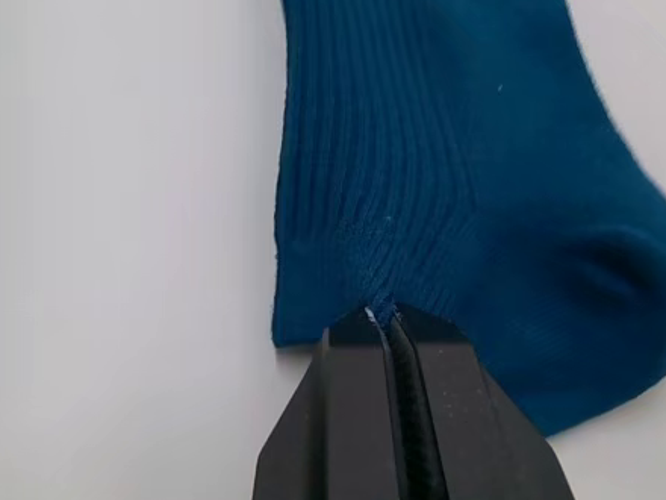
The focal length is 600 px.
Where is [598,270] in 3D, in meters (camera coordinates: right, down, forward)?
(0.049, 0.004, 0.109)

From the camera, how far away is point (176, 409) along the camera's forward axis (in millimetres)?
107

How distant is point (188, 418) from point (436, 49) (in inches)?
3.74

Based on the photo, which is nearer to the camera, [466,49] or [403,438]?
[403,438]

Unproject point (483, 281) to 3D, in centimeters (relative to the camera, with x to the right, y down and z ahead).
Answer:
(2.7, 0.6, 10.9)

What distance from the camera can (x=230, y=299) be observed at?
114 mm

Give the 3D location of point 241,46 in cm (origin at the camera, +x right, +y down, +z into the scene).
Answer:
(-2.2, -4.9, 14.4)

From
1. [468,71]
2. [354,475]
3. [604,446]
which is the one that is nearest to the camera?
[354,475]

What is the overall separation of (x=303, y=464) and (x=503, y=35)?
0.113 m

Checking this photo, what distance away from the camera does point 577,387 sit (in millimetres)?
104

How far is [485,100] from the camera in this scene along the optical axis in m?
0.127

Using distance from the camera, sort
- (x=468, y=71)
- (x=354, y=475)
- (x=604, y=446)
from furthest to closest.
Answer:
1. (x=468, y=71)
2. (x=604, y=446)
3. (x=354, y=475)

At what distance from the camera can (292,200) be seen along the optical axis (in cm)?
11.9

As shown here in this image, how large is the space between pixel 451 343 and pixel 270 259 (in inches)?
2.03

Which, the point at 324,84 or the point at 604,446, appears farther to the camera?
the point at 324,84

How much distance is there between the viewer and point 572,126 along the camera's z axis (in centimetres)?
12.6

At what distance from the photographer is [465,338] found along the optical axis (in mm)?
75

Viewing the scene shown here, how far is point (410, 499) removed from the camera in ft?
0.205

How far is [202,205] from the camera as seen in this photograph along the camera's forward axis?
4.81 inches

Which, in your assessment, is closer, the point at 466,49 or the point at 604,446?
the point at 604,446

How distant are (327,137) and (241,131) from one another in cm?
2.0

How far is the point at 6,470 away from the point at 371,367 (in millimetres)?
73
